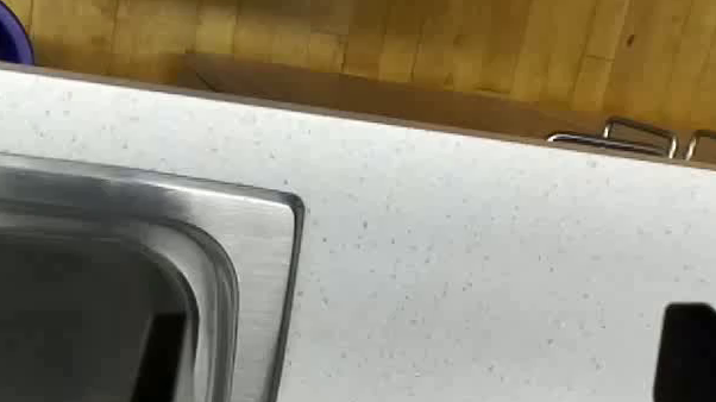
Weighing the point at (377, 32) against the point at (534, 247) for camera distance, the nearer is the point at (534, 247).
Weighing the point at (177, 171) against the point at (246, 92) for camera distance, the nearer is the point at (177, 171).
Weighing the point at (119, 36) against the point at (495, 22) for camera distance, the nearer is the point at (119, 36).
